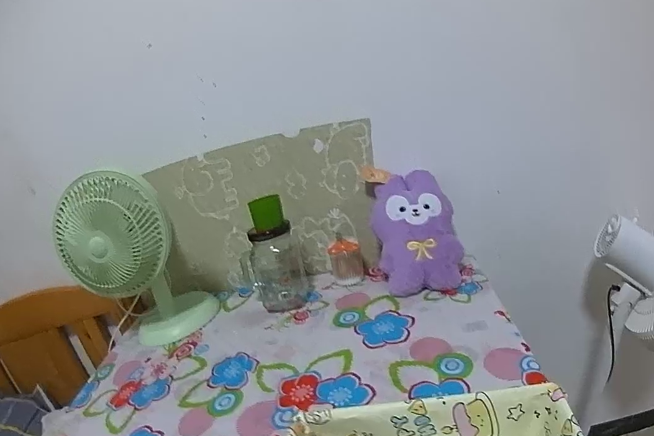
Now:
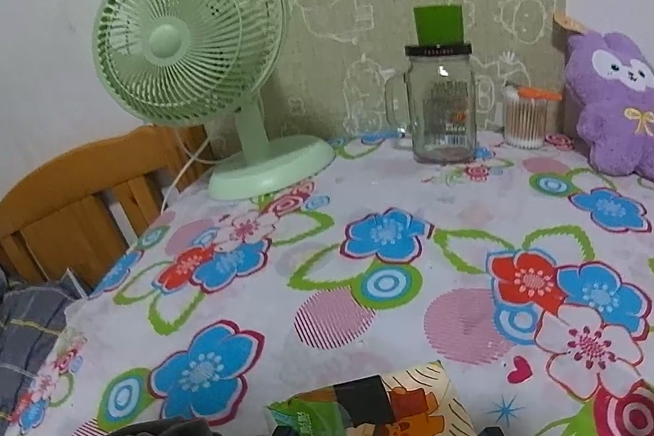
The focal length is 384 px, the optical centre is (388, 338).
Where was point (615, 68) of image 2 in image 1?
[403, 209]
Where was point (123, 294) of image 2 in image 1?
[89, 410]
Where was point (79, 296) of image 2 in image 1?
[49, 408]
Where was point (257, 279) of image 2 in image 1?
[163, 401]
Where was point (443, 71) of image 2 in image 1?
[273, 249]
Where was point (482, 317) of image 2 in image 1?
[266, 416]
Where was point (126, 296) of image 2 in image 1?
[90, 411]
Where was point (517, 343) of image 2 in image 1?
[279, 428]
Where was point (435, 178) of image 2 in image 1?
[273, 325]
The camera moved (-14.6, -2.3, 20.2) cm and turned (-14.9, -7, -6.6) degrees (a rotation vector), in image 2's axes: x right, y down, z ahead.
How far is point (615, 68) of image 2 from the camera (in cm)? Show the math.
Same point in image 1: (403, 209)
Lens distortion: too large to triangulate
Estimated depth: about 30.7 cm
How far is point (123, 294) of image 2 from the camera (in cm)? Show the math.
Same point in image 1: (89, 410)
Lens distortion: too large to triangulate
Estimated depth: about 30.5 cm
